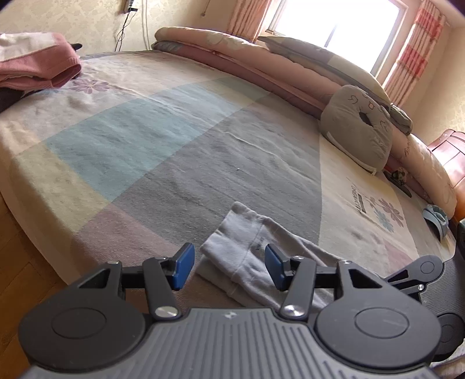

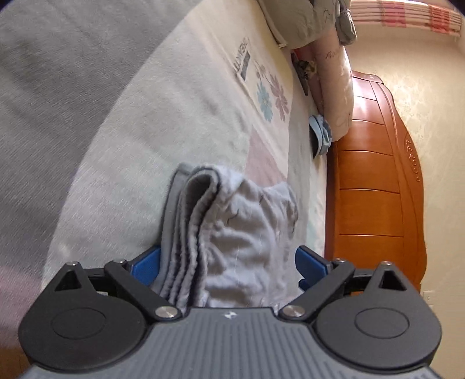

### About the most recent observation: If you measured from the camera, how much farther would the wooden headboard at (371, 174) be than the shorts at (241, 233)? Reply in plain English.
The extra depth of the wooden headboard at (371, 174) over the shorts at (241, 233) is 33.4in.

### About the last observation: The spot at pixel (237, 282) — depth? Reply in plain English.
Measured from the camera, the spot at pixel (237, 282) is 8.0in away.

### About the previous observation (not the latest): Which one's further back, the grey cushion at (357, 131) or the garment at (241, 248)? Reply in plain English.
Between the grey cushion at (357, 131) and the garment at (241, 248), the greater distance from the camera belongs to the grey cushion.

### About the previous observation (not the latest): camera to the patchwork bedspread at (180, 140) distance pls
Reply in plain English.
Looking through the camera, the patchwork bedspread at (180, 140) is about 13.0in away.

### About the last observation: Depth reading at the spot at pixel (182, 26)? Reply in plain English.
Measured from the camera, the spot at pixel (182, 26) is 6.2in away.

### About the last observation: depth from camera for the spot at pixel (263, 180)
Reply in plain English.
The distance from the camera to the spot at pixel (263, 180) is 12.5in.

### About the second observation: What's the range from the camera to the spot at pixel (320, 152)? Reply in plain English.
From where the picture was taken, the spot at pixel (320, 152) is about 32.0in away.

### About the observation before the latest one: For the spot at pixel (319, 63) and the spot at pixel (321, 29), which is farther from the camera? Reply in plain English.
Between the spot at pixel (319, 63) and the spot at pixel (321, 29), the one lying at greater depth is the spot at pixel (321, 29).

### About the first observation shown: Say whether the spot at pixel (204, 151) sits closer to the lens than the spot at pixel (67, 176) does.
no

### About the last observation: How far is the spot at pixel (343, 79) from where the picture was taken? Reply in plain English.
The scene depth at the spot at pixel (343, 79) is 30.5in.

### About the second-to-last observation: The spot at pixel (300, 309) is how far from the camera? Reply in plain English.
The spot at pixel (300, 309) lies at roughly 2.4in from the camera.

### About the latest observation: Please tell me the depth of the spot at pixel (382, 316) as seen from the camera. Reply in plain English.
The spot at pixel (382, 316) has a depth from the camera of 1.8in.

